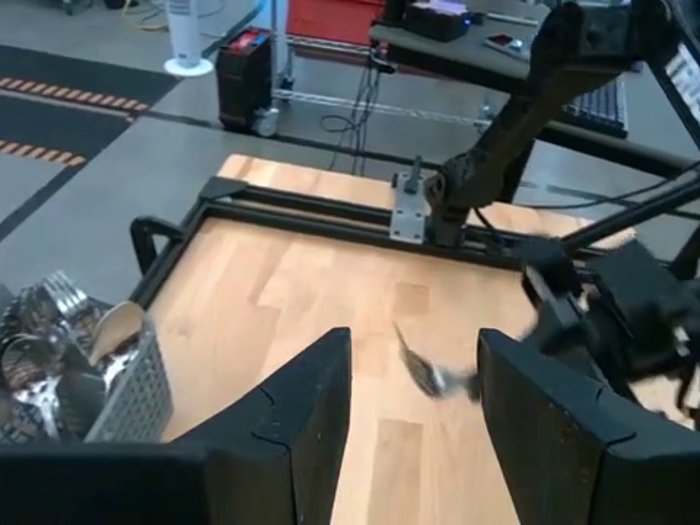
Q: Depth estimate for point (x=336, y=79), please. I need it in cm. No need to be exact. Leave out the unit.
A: 281
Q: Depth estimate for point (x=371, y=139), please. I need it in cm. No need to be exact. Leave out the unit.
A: 253
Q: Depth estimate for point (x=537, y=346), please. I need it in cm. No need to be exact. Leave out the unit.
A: 31
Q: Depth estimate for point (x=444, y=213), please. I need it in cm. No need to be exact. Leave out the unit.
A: 68
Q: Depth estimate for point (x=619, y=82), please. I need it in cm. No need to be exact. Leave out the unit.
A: 112
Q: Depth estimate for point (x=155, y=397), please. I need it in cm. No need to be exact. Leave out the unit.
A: 45
